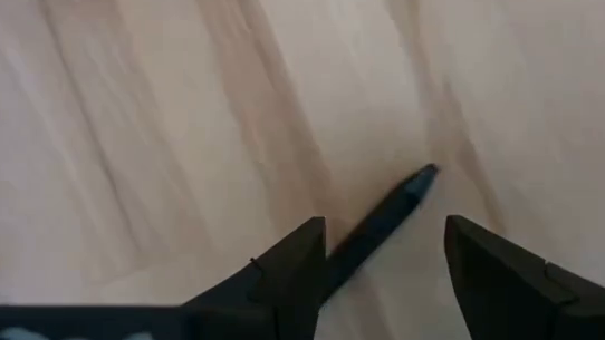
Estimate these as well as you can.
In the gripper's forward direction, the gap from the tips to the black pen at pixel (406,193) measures 0.010 m.
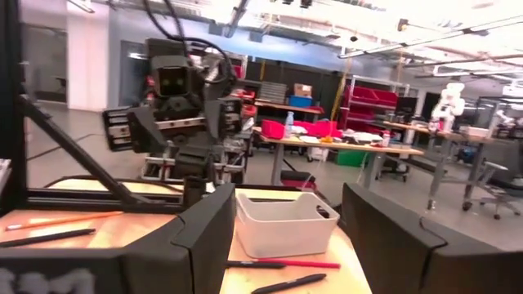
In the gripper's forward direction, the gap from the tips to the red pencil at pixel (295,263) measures 0.287 m.
